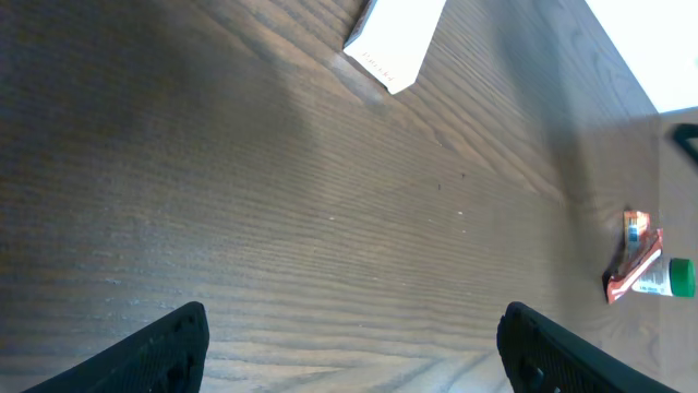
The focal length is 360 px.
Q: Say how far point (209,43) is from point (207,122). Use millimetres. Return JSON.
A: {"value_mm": 43}
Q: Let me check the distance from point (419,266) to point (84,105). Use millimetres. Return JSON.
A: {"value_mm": 239}
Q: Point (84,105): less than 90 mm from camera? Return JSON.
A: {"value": false}
